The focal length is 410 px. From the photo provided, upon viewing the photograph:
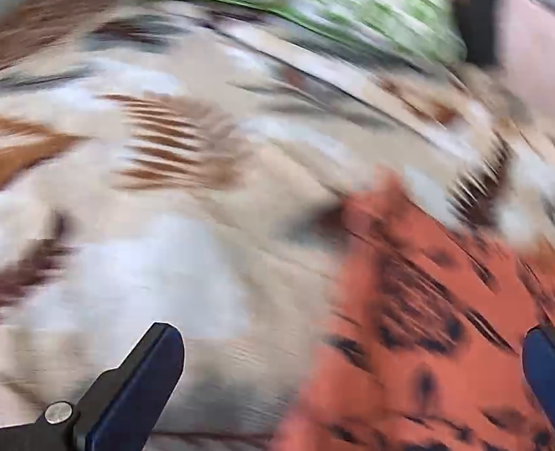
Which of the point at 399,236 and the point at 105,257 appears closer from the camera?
the point at 105,257

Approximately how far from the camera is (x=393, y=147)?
39.5 cm

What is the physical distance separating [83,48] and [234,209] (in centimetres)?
30.0

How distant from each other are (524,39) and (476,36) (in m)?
0.09

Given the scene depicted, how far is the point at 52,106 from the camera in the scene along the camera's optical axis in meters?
0.31

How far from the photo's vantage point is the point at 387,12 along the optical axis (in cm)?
44.8

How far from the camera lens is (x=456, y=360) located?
210mm

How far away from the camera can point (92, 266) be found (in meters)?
0.22

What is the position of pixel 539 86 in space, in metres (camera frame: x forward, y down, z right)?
(0.533, -0.233, 0.425)

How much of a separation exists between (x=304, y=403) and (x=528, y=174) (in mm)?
429

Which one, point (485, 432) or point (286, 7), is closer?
point (485, 432)

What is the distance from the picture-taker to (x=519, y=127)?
519 mm

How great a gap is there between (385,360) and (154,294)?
131 millimetres

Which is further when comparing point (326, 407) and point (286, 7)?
point (286, 7)

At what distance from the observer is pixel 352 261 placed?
0.776 ft

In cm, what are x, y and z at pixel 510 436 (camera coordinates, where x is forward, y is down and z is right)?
(17.6, 12.2, 12.5)

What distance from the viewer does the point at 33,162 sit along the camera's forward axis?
0.26 m

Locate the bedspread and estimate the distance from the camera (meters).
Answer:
(89, 220), 0.243 meters
